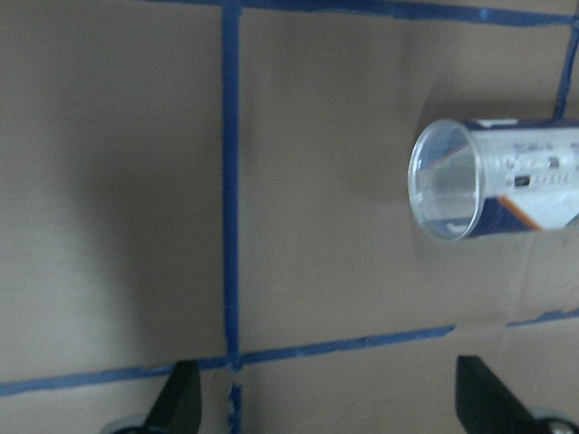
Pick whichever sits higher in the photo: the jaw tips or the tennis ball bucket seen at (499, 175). In the photo, the tennis ball bucket seen at (499, 175) appears higher than the jaw tips.
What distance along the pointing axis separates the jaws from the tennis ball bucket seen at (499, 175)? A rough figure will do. 9 cm more.
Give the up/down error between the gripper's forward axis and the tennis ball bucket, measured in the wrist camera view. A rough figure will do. About 7 cm up.
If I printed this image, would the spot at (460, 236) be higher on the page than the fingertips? Yes.
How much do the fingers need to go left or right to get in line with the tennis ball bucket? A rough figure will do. It's 11 cm right.
